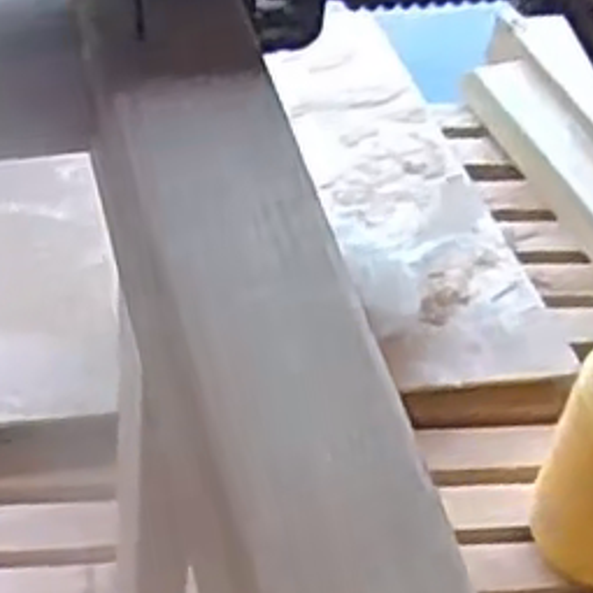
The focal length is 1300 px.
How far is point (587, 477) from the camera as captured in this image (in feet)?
2.348

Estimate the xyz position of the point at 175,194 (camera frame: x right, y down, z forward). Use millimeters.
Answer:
(-30, -25, 327)

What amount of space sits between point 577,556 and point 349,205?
1.055 feet

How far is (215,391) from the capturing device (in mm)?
288

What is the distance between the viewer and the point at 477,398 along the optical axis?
82.4 cm

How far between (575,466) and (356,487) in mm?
471

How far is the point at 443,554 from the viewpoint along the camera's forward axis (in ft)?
0.867

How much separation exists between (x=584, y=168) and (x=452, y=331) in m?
0.182

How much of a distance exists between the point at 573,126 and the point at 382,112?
14.7cm

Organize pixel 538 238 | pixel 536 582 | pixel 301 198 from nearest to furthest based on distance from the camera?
1. pixel 301 198
2. pixel 536 582
3. pixel 538 238

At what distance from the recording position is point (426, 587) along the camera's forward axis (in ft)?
0.848

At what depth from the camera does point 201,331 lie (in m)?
0.299

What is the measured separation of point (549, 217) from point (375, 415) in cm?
70.6

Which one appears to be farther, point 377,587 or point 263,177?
point 263,177

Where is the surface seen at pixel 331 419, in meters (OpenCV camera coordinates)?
(0.008, 0.027, 0.286)

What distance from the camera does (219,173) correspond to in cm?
33.4

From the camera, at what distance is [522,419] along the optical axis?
819 millimetres

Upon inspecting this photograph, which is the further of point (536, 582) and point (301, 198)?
point (536, 582)

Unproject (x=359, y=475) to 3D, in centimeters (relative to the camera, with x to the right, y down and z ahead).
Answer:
(1.3, 3.8, 27.6)

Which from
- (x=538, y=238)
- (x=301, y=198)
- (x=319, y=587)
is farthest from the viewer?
(x=538, y=238)

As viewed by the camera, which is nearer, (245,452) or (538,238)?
(245,452)

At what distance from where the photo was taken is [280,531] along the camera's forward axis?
0.860ft
